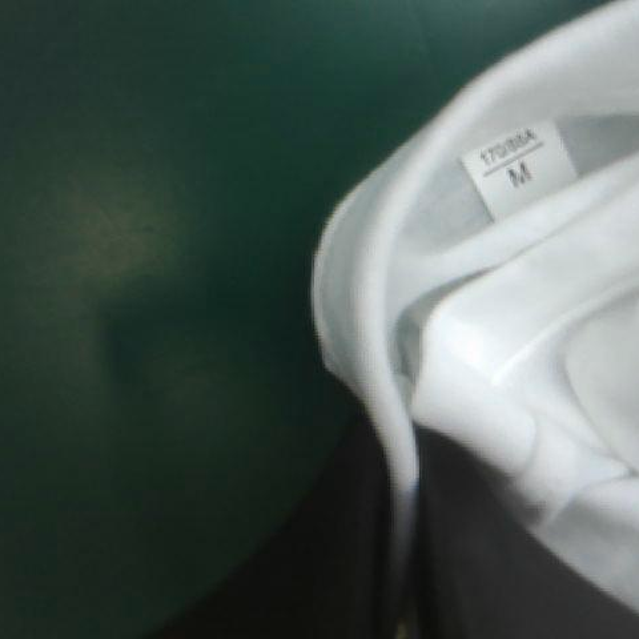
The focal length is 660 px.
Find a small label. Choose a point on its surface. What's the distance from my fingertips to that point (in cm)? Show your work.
Where the fingertips would meet: pixel (401, 459), depth ≈ 12.0 cm
Small label: pixel (526, 163), depth ≈ 10.2 cm
Ahead = object depth - fingertip depth = 10.2 - 12.0 = -1.8 cm
Right of the fingertips ≈ 1.9 cm
Down from the fingertips ≈ -5.1 cm
Straight-line distance = √(ahead² + right² + down²) = √((-1.8)² + 1.9² + (-5.1)²) = 5.7 cm
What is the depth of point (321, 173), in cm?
10.1
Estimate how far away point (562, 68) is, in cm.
9.5
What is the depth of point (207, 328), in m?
0.110
